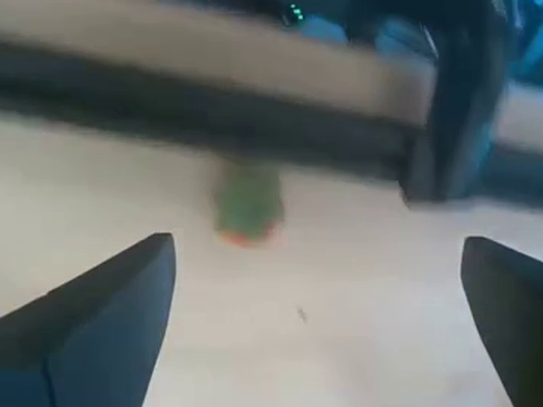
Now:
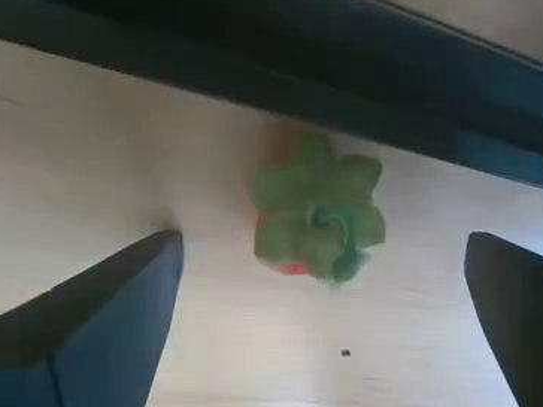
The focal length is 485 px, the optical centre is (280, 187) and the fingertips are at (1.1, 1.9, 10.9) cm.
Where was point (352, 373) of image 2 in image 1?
[311, 330]
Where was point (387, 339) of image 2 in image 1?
[327, 301]
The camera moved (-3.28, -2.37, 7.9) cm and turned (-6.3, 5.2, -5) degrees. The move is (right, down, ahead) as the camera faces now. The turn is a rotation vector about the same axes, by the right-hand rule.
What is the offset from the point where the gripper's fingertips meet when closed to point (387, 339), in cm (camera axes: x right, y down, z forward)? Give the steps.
Match in image 1: (327, 301)
Lens distortion: small
Without the rotation = (327, 301) rotated by (6.3, -5.2, 5) degrees = (275, 247)
Parallax in x = 275 - 387 = -112 px
Pixels from centre = 275 - 280 = -5 px
Depth = (focal length · move right - pixels from centre · move ahead) / parallax = (485 · (-3.28) - (-5) · 7.9) / (-112) = (-1590.8 - (-39.5)) / (-112) = -1551.3 / (-112) = 13.9 cm
Right of the camera = (x - centre x) · depth / focal length = (387 - 280) · 13.9 / 485 = 3.1 cm
Down from the camera = (y - centre y) · depth / focal length = (339 - 187) · 13.9 / 485 = 4.4 cm
From the fingertips = (right, down, depth) - fingertips = (3.1, 4.4, 13.9) - (1.1, 1.9, 10.9) = (2.0, 2.5, 3.0) cm
Is that point where the fingertips would close? no
